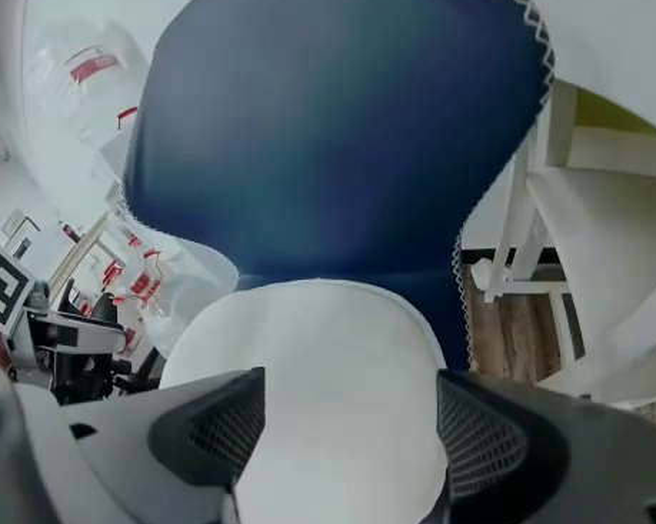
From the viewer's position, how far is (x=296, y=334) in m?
0.254

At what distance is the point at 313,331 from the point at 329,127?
211 millimetres

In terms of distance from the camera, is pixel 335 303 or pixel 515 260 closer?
pixel 335 303

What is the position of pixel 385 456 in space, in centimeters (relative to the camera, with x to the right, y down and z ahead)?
(4.7, 16.7, 14.2)

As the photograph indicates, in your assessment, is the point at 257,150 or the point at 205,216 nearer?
the point at 257,150

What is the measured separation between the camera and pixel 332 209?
0.722ft

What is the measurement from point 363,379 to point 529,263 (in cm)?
72.4

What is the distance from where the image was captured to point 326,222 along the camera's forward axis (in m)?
0.235

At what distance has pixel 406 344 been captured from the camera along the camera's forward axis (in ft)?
0.649

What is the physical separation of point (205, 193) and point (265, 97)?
15.2 centimetres

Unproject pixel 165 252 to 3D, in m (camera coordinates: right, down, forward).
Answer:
(-0.593, -0.041, 0.694)

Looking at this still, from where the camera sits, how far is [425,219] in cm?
19.8

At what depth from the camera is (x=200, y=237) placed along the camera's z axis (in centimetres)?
32.3

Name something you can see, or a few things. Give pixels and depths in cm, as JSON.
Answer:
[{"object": "cushion", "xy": [316, 413], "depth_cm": 18.8}]

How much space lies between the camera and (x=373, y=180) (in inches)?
7.25

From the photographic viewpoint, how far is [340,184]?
19.6 centimetres

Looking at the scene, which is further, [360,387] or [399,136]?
[360,387]

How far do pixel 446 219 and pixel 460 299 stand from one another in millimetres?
103
